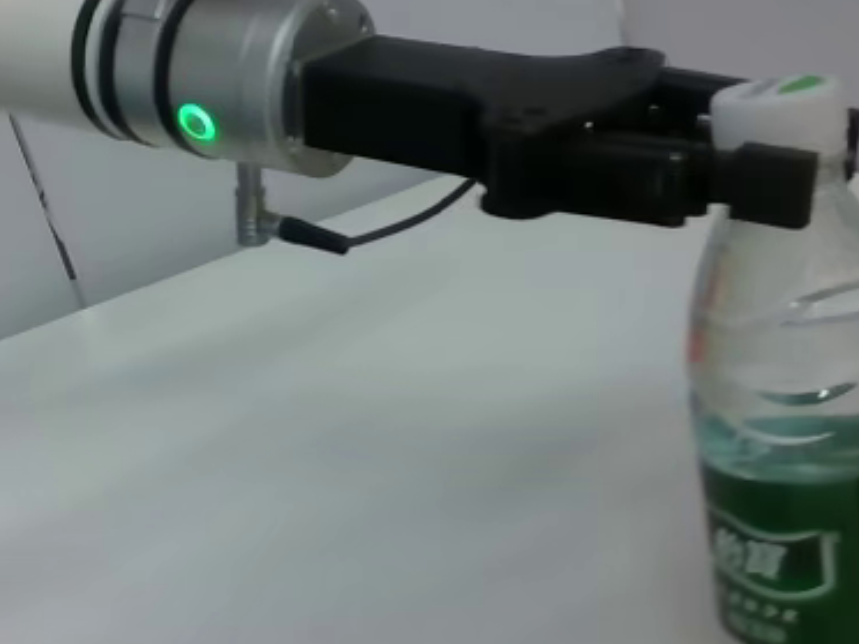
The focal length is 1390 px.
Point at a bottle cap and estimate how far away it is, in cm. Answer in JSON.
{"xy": [797, 111], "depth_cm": 36.4}
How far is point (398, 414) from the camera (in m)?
0.666
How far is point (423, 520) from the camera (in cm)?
57.8
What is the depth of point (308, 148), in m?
0.445
